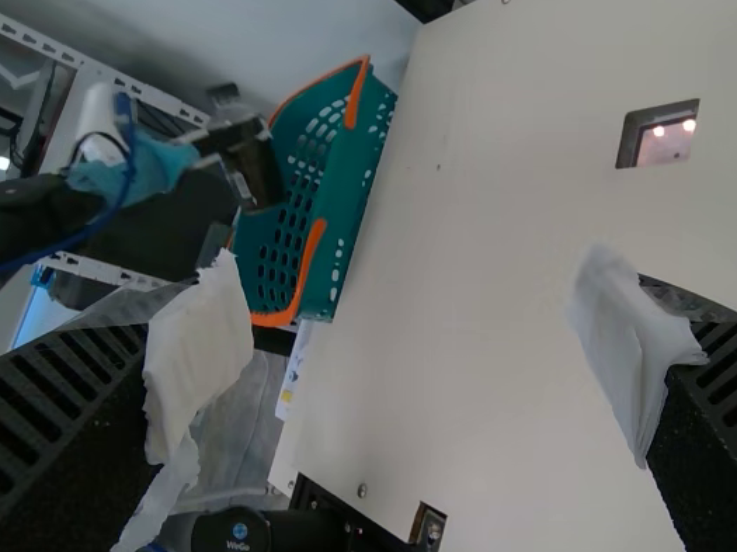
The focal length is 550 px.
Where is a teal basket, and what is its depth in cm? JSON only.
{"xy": [292, 246], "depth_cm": 90.6}
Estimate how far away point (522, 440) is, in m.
0.441
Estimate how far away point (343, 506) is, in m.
0.585
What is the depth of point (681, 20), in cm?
43.9
